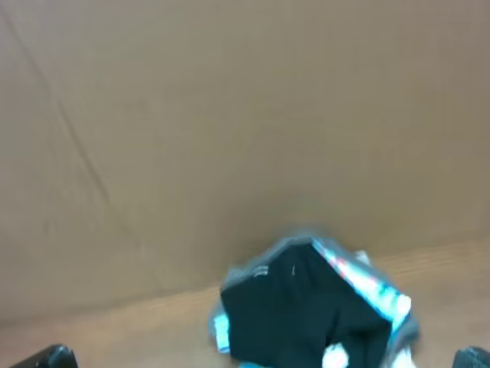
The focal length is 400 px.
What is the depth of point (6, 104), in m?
0.434
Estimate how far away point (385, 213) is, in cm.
67.2
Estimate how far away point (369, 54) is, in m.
0.458
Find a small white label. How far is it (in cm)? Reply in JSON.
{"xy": [336, 357], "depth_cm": 49.5}
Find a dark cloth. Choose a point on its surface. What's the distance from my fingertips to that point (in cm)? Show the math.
Where the fingertips would meet: pixel (262, 367), depth ≈ 9.5 cm
Dark cloth: pixel (298, 310), depth ≈ 52.0 cm
Forward = object depth − fingertip depth = 52.0 − 9.5 = 42.5 cm
Right of the fingertips ≈ 4.6 cm
Down from the fingertips ≈ 8.2 cm
Distance = √(forward² + right² + down²) = √(42.5² + 4.6² + 8.2²) = 43.5 cm
